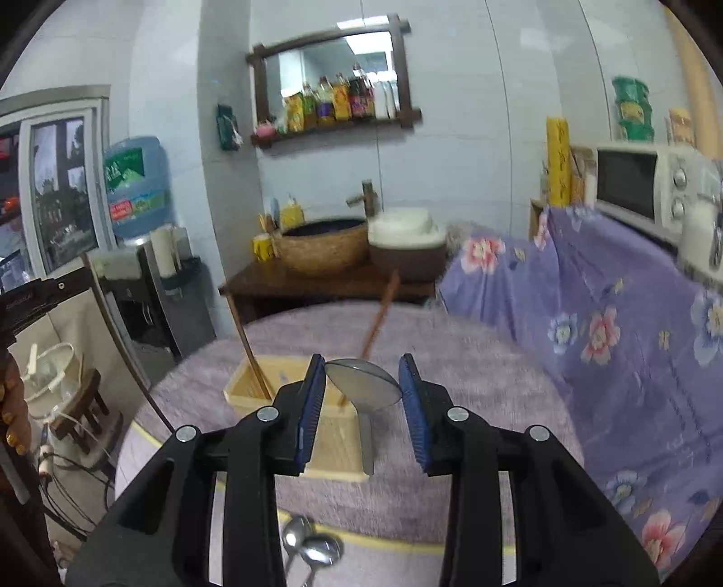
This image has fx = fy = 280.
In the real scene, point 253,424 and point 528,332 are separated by 32.7 inches, point to point.
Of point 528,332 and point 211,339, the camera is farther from point 211,339.
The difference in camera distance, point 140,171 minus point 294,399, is 24.0 inches.
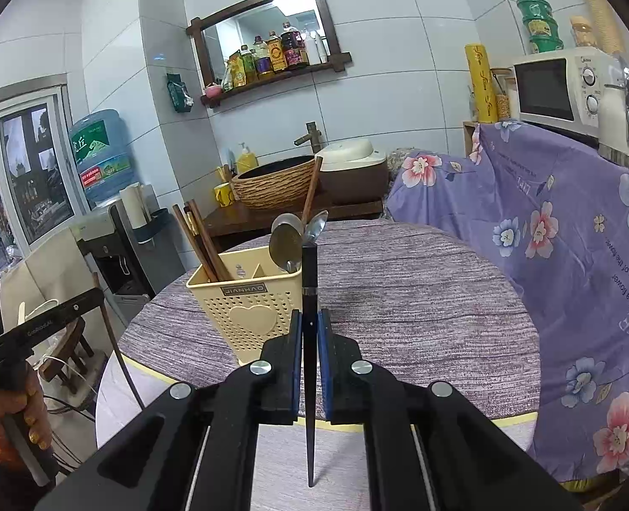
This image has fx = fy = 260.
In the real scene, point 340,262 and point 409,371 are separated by 11.7 inches, point to point.
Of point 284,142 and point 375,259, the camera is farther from point 284,142.
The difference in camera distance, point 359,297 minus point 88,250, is -17.6 inches.
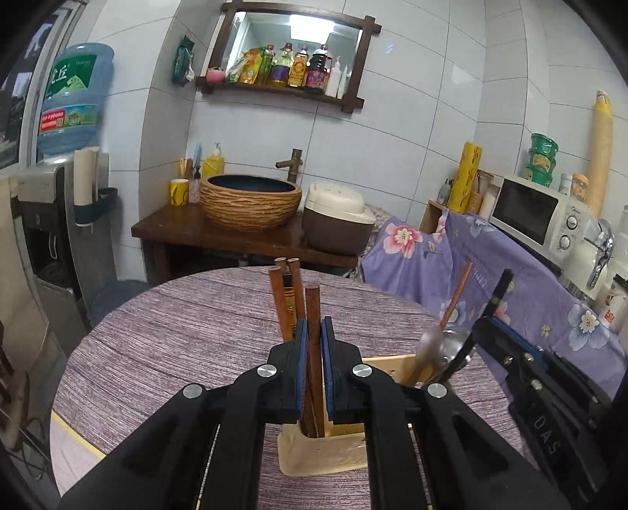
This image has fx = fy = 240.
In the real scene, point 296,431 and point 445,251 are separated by 38.1 inches, point to point.
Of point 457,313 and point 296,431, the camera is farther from point 457,313.
